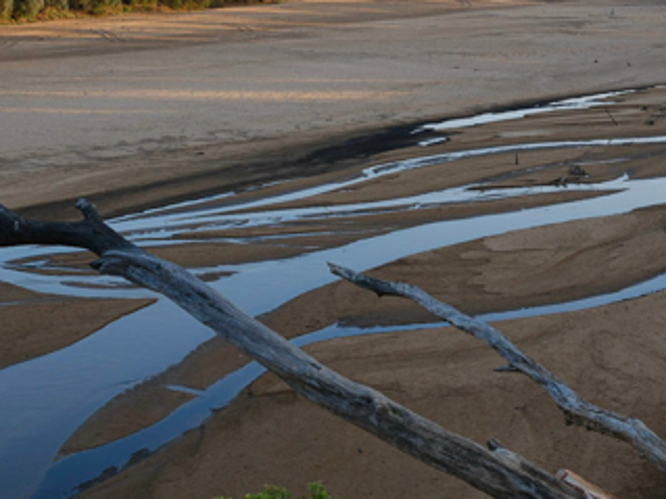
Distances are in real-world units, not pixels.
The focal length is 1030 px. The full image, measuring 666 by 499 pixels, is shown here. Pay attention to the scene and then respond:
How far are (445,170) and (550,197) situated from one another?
9.80 feet

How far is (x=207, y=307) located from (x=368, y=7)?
167 ft

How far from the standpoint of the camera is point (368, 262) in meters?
16.2

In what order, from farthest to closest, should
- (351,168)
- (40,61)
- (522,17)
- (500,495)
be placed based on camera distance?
(522,17) → (40,61) → (351,168) → (500,495)

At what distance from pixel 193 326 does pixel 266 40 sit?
2851 cm

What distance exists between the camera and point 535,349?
40.3 feet

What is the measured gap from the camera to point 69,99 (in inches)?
1147

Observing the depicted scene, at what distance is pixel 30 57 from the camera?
3614cm

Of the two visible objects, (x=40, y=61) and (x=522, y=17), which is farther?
(x=522, y=17)

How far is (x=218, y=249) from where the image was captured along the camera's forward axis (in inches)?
673

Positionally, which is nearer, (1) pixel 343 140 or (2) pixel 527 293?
(2) pixel 527 293

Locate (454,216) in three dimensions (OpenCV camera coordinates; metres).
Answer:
(2.16, -0.60, 18.40)

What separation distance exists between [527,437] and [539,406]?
2.18ft

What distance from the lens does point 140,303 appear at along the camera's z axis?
15.3 meters

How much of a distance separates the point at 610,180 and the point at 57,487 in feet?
43.5

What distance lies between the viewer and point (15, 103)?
28.5 metres

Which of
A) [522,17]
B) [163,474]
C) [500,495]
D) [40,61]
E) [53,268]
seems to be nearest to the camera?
[500,495]

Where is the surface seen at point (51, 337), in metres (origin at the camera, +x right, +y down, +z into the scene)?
(-3.54, 1.11, 14.16)

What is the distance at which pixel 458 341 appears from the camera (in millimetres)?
12671

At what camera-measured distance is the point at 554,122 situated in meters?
26.6

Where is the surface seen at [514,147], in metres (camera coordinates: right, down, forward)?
(4.20, -2.38, 23.67)

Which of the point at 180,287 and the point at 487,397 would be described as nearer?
the point at 180,287

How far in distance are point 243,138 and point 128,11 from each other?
84.2ft
